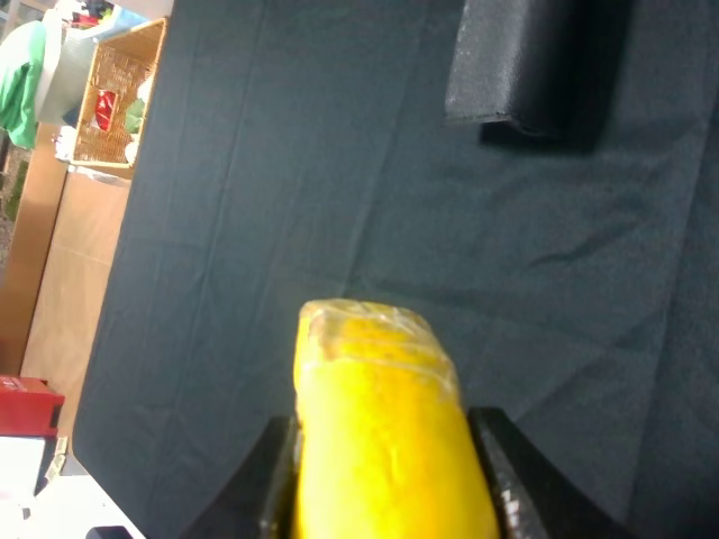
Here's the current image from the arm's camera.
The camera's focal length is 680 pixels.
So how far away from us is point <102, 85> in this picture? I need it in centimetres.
139.3 cm.
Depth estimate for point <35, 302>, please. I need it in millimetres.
3017 mm.
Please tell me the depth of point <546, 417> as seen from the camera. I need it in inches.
12.1 in.
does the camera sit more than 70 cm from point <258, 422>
No.
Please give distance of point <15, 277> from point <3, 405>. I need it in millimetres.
941 mm.
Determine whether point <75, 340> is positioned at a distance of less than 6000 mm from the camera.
Yes.
